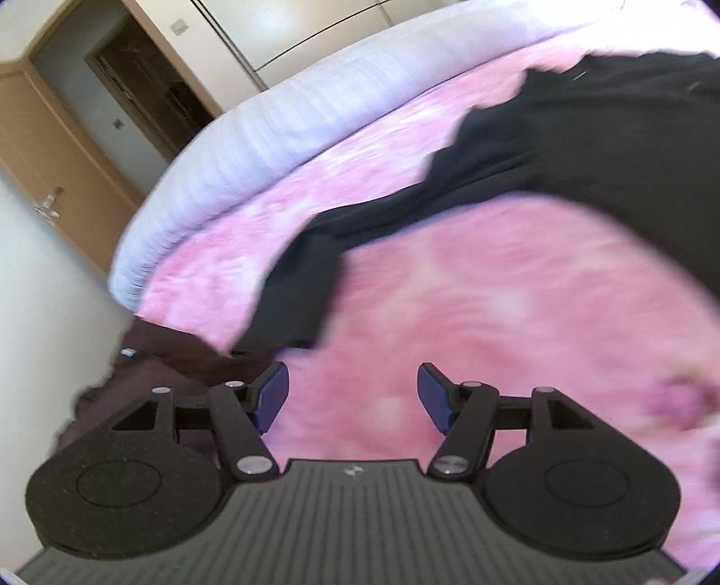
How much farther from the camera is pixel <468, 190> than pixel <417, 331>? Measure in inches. 2.3
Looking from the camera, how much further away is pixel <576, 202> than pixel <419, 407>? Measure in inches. 1.4
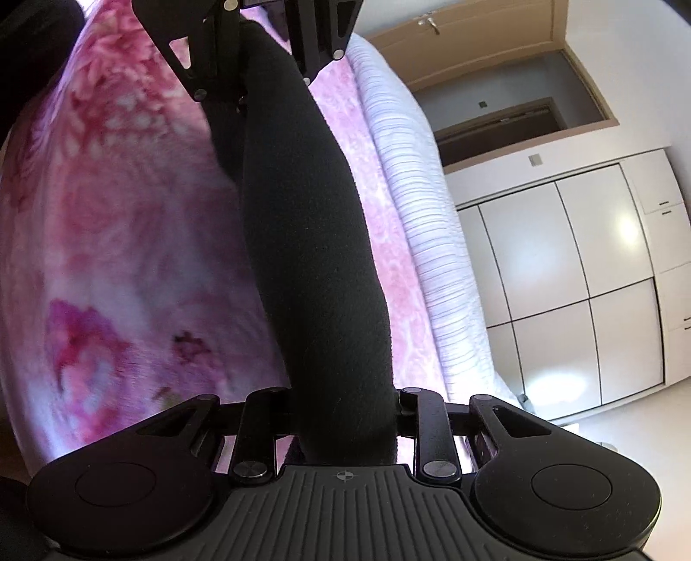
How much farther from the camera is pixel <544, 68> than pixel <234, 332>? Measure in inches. 63.1
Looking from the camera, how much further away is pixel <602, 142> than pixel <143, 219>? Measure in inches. 49.8
